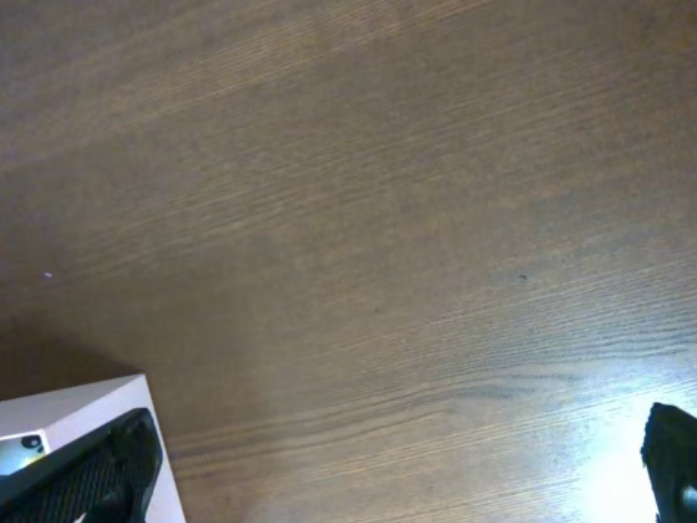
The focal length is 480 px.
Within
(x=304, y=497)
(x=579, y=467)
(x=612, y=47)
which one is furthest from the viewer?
(x=304, y=497)

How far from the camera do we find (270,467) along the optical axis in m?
0.377

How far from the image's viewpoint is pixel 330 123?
0.350 metres

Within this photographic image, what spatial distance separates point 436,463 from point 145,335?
0.245m

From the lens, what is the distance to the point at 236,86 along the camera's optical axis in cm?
36.0

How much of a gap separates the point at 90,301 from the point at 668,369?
437mm

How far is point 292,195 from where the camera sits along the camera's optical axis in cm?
35.7

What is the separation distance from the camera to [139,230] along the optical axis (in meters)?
0.380

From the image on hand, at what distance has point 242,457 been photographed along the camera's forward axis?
1.247 feet

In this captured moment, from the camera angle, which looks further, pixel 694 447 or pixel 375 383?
pixel 375 383

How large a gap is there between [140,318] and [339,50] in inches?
9.97

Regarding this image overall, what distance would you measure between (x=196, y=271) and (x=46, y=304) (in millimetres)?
129

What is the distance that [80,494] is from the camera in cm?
7.6

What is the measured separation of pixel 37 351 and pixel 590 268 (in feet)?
1.413

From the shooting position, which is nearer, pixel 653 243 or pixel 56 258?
pixel 653 243

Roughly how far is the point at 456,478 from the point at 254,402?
0.164m

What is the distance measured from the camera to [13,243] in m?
0.399

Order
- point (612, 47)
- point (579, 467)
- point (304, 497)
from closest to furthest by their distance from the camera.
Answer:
point (612, 47)
point (579, 467)
point (304, 497)

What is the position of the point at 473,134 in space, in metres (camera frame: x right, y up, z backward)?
(0.089, 0.090, -0.332)

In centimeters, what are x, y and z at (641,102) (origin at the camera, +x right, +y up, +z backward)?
(20.2, 11.0, -31.0)

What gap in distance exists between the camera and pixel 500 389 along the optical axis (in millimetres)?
342

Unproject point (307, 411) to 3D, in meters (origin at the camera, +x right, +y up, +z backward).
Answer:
(-0.031, -0.115, -0.368)

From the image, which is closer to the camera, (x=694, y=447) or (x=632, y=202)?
(x=694, y=447)
